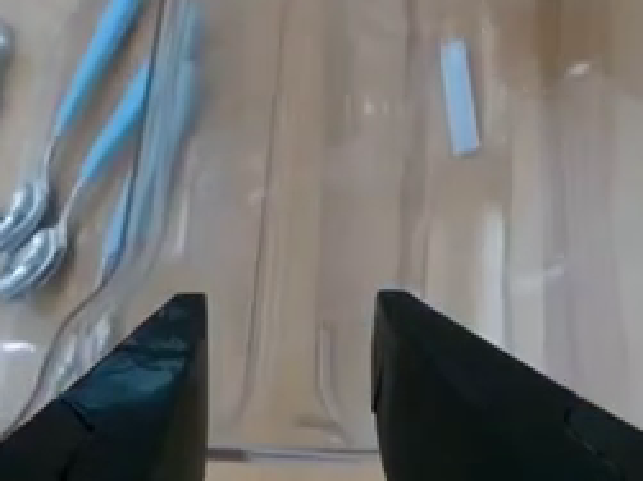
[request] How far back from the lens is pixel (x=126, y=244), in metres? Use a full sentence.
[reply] The distance between the lens and pixel (x=126, y=244) is 0.356 m.
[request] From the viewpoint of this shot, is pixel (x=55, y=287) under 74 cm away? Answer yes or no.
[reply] Yes.
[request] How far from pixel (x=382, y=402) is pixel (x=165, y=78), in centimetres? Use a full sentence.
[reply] The estimated distance from pixel (x=382, y=402) to pixel (x=165, y=78) is 30.1 cm.
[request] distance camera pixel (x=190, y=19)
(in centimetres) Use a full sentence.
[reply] Pixel (x=190, y=19) sits 38.2 cm from the camera.
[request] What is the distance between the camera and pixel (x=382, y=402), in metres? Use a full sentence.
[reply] In this image, the depth of pixel (x=382, y=402) is roughly 0.100 m.
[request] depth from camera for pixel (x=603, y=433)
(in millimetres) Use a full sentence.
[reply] The distance from the camera to pixel (x=603, y=433) is 73 mm.
